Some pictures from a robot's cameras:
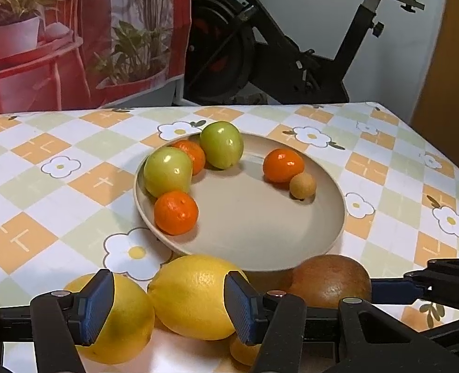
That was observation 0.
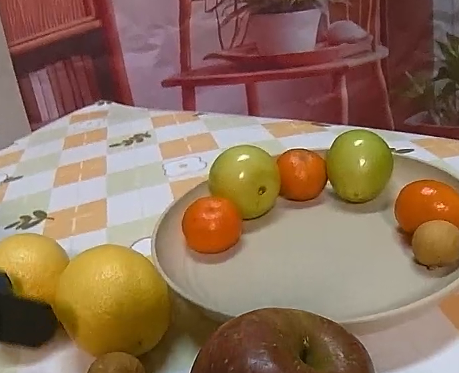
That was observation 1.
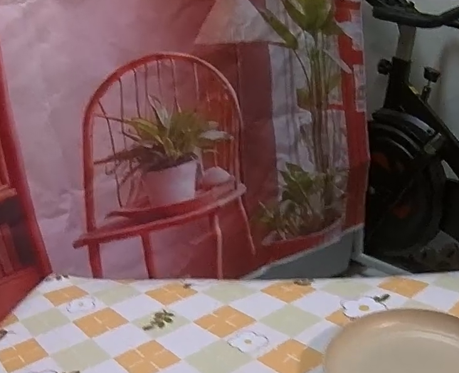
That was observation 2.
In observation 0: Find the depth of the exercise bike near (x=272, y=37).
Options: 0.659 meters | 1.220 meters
1.220 meters
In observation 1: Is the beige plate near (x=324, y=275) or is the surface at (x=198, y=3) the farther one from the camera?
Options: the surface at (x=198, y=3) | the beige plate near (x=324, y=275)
the surface at (x=198, y=3)
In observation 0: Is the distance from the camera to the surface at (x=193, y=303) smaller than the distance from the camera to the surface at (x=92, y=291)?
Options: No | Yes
No
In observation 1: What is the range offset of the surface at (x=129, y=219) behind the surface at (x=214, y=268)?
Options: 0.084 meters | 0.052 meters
0.084 meters
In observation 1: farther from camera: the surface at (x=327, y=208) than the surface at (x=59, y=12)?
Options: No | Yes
No
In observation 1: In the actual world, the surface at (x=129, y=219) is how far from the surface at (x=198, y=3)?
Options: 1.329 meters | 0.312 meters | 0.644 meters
0.644 meters
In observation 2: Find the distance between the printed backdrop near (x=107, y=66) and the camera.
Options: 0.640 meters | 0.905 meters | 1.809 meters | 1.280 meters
0.905 meters
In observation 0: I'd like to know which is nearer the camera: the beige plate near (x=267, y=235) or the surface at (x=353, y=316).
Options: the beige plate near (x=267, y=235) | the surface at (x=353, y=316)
the surface at (x=353, y=316)
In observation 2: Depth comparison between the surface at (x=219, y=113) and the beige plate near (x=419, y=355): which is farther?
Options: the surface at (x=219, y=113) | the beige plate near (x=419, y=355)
the surface at (x=219, y=113)
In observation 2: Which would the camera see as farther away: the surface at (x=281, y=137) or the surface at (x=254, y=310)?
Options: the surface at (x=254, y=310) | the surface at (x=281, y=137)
the surface at (x=281, y=137)
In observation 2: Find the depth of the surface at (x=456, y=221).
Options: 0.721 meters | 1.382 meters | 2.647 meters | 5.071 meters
1.382 meters
